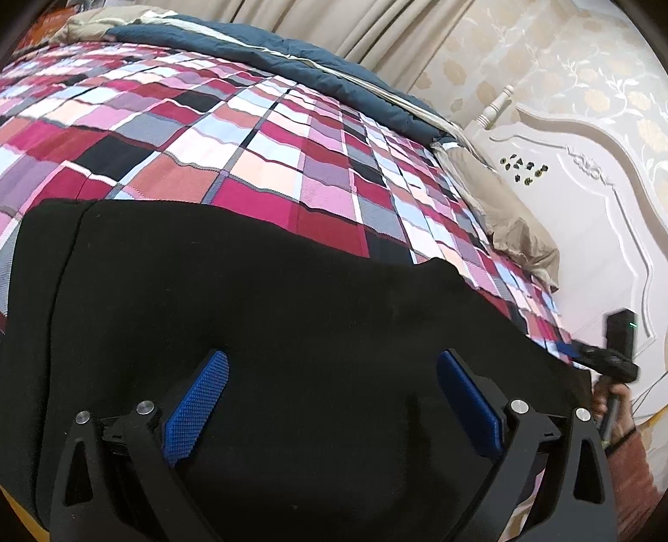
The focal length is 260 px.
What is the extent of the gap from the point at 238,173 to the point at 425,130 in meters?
0.832

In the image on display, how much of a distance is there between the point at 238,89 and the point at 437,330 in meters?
0.476

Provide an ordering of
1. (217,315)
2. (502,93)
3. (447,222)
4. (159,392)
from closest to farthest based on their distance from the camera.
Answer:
(159,392), (217,315), (447,222), (502,93)

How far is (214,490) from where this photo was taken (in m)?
0.068

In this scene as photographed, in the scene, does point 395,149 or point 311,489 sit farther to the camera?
point 395,149

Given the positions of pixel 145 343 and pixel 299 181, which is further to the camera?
pixel 299 181

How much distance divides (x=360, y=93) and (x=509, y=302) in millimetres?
716

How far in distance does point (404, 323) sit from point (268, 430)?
0.116 meters

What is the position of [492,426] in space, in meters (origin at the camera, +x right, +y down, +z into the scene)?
(0.047, 0.045, 0.056)

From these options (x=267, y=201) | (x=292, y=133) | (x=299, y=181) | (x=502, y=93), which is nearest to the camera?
(x=267, y=201)

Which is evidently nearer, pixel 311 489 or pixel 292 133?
pixel 311 489

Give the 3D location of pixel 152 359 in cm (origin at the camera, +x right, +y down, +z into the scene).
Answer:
(-7.9, 3.8, 8.9)

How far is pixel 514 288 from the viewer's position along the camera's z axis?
0.430 meters

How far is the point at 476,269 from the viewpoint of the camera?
374mm

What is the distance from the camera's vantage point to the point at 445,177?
27.64 inches

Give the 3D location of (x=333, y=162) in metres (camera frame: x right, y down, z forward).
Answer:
(0.000, -0.147, 0.334)

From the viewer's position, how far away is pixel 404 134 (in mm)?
803

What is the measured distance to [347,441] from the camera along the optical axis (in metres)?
0.112

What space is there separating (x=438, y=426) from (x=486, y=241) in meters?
0.499

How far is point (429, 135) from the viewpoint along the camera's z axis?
819 mm

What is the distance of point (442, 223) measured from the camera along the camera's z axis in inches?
16.47

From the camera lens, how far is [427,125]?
79.6 centimetres

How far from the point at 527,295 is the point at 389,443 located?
1.710ft
